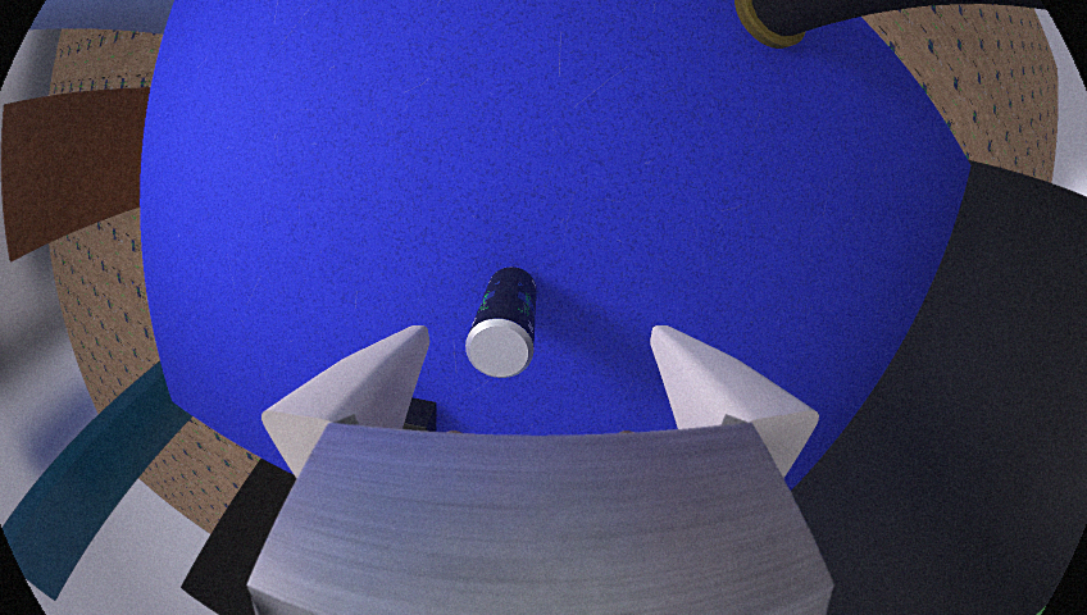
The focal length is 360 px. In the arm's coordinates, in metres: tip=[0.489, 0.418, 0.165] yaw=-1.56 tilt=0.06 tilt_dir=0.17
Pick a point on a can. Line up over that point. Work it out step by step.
Can: at (504, 324)
Going straight down, the gripper lands at: (542, 222)
Gap right in the image: about -0.028 m
Gap up in the image: about -0.050 m
Image right, in the arm's axes = (cos(yaw), sin(yaw)) = (cos(-1.56), sin(-1.56)) = (0.011, -1.000)
Image up, in the arm's axes = (-sin(yaw), cos(yaw)) = (1.000, 0.011)
Move = gap right * image right + gap up * image up = -0.028 * (0.011, -1.000) + (-0.050) * (1.000, 0.011) = (-0.050, 0.027) m
Target = tip + move = (0.489, 0.418) + (-0.050, 0.027) = (0.439, 0.445) m
Distance to move = sqrt((-0.050)^2 + 0.027^2) = 0.057 m
Lined up to begin with (within 0.02 m)? 0.057 >= 0.02, so no
